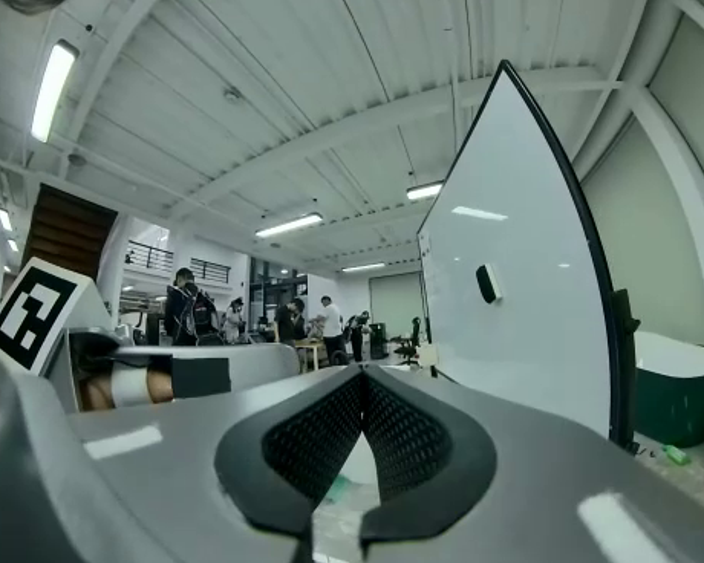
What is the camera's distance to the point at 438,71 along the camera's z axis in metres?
1.173

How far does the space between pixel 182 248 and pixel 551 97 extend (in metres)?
4.739

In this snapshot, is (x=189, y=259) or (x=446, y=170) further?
(x=189, y=259)

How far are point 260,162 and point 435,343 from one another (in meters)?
2.146

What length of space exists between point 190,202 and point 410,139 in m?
2.773

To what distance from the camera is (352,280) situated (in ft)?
13.806

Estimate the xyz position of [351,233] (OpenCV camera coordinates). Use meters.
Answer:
(-0.018, -0.802, 3.781)

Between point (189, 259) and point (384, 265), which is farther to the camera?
point (384, 265)

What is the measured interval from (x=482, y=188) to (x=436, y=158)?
77.37 inches

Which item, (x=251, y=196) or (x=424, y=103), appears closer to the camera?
(x=424, y=103)

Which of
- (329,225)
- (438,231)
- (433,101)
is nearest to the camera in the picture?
(438,231)

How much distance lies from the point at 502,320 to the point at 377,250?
136.42 inches

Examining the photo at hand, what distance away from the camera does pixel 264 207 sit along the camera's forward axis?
308.7 centimetres

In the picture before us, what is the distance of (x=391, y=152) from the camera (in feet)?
6.812

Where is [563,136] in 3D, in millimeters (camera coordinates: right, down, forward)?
(2177, -1465, 1548)

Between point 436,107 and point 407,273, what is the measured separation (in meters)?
2.830

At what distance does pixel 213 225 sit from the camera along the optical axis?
3359 mm

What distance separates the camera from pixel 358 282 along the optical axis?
4.188 meters

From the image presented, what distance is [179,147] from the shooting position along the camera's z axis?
70.33 inches

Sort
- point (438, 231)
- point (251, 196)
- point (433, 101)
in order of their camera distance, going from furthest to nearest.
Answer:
1. point (251, 196)
2. point (433, 101)
3. point (438, 231)

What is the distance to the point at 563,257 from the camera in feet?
1.004

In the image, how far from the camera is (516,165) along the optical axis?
0.390 metres

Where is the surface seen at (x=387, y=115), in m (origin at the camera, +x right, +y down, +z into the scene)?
(0.258, -1.264, 1.490)
